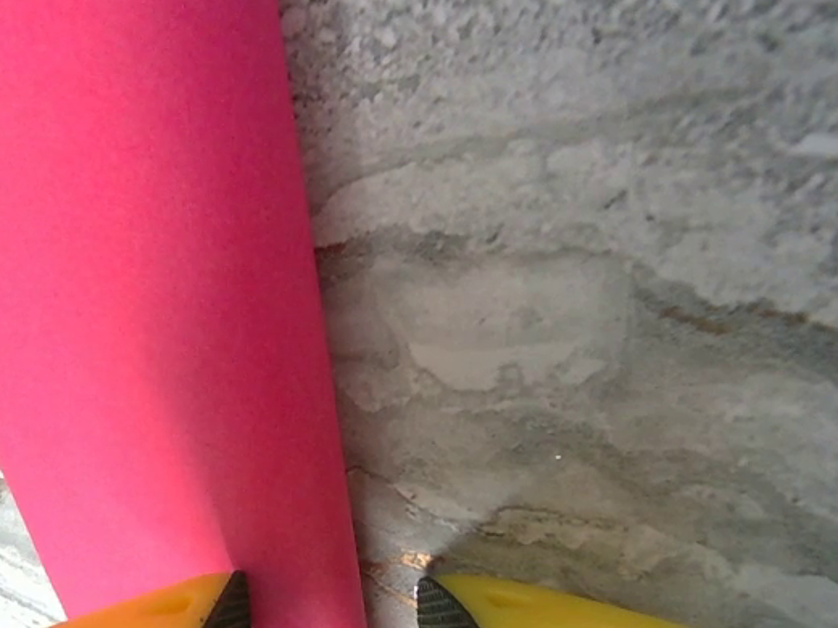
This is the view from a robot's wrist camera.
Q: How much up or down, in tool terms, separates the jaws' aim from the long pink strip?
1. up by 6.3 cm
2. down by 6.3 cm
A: 1
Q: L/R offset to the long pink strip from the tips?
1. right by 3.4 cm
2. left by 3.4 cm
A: 2
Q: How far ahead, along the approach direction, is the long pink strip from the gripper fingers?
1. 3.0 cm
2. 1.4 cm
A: 2
